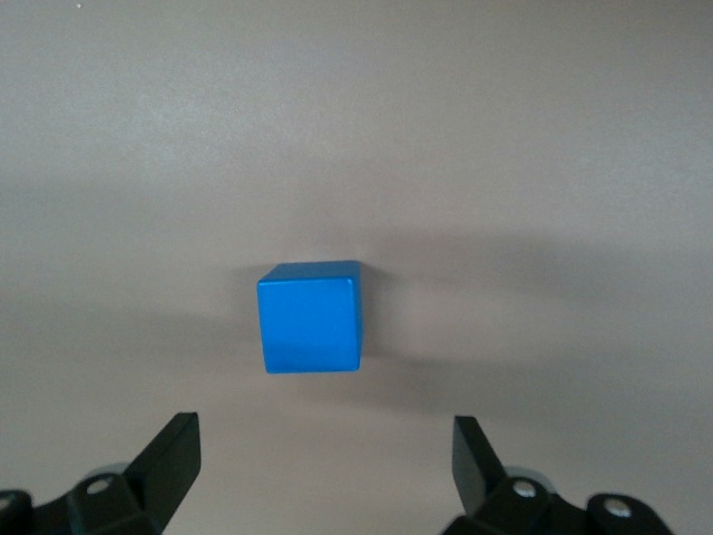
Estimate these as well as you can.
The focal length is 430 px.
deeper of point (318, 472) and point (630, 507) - point (318, 472)
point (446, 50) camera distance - 9.1 inches
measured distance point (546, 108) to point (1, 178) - 12.5 inches
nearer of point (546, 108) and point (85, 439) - point (546, 108)
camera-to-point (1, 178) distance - 10.0 inches
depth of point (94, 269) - 10.3 inches
